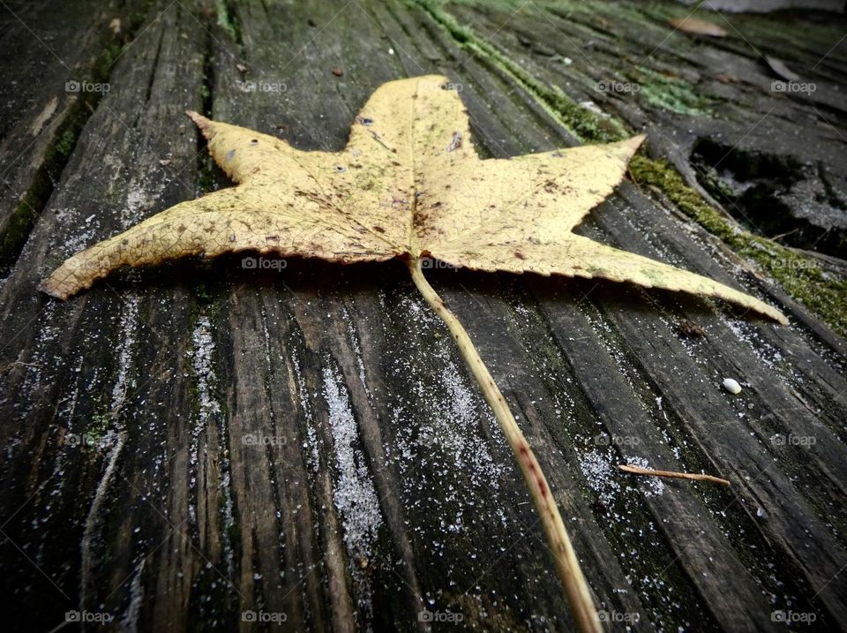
Kindly provide the distance between the yellow leaf at column 396, row 202 and the small wood splinter at column 671, row 474.
=> around 6.4 cm
Give me a length estimate for the small wood splinter at column 671, row 474.
=> around 1.7 cm
